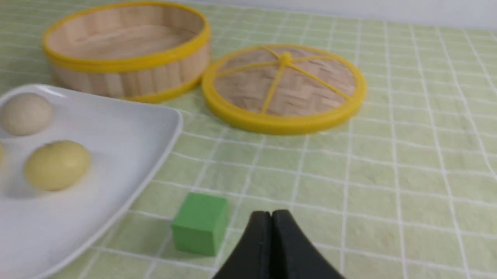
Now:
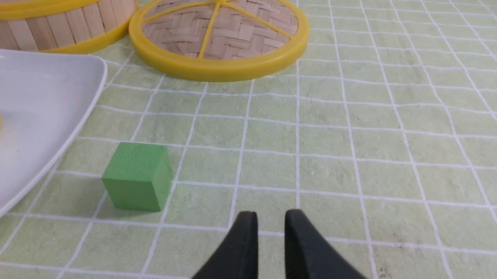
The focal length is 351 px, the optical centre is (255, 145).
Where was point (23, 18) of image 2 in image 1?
[118, 72]
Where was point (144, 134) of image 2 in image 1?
[206, 181]
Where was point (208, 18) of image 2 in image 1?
[273, 78]
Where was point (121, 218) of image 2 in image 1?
[182, 257]
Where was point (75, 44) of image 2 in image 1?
[155, 93]
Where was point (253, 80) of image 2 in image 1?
[307, 136]
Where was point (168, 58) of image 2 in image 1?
[232, 111]
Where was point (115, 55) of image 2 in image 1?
[187, 104]
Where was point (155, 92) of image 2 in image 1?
[219, 142]
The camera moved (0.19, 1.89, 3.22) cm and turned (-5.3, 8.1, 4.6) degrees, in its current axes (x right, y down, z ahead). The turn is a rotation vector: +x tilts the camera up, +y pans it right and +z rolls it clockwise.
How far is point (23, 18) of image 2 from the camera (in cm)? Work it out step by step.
In image 1: (118, 72)
Lens distortion: small
Without the rotation = (118, 72) rotated by (5.3, -8.1, -4.6) degrees = (45, 45)
Parallax in y = 45 - 18 = 27 px
Pixels from centre = 45 - 145 = -100 px
Depth = (focal length * move down - pixels from centre * move ahead) / parallax = (351 * 1.89 - (-100) * 3.22) / 27 = (663.39 - (-322)) / 27 = 985.39 / 27 = 36.5 cm
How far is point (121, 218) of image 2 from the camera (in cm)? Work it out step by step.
In image 1: (182, 257)
Lens distortion: small
Without the rotation = (182, 257) rotated by (5.3, -8.1, -4.6) degrees = (139, 233)
Parallax in x = 139 - 121 = 18 px
Pixels from centre = 139 - 255 = -116 px
Depth = (focal length * move right - pixels from centre * move ahead) / parallax = (351 * 0.19 - (-116) * 3.22) / 18 = (66.69 - (-373.52)) / 18 = 440.21 / 18 = 24.5 cm
